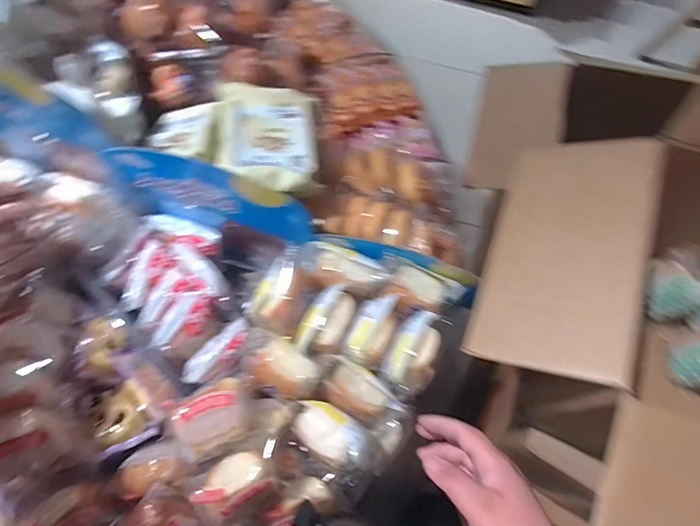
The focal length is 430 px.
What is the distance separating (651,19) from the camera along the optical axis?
6.739 feet

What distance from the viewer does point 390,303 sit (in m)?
0.57

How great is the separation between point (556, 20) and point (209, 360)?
2298mm

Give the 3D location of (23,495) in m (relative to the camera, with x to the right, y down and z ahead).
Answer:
(-0.373, 0.266, 0.466)

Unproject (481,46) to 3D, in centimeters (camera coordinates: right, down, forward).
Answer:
(67.0, -110.0, 225.9)

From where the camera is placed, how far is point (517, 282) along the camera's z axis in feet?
1.69

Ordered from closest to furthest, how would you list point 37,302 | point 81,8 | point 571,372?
point 571,372 → point 37,302 → point 81,8

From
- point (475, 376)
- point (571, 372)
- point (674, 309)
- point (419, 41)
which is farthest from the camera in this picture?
point (419, 41)

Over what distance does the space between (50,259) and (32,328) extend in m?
0.11

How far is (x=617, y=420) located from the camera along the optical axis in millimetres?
396

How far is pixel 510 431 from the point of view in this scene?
29.39 inches

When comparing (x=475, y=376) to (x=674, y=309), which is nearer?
(x=674, y=309)

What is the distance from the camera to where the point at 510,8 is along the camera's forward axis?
83.96 inches

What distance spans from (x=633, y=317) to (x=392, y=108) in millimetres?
565

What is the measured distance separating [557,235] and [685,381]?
34.2cm

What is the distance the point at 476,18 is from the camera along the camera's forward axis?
2.21 meters

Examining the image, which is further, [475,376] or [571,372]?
[475,376]

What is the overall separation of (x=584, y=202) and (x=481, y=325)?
19.0 centimetres

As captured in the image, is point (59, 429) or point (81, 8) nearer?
point (59, 429)

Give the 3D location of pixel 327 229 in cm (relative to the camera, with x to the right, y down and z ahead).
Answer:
(-3.3, -4.7, 63.5)

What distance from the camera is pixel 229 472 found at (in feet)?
1.51

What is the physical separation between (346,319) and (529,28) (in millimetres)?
2155

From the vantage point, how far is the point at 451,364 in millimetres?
1458
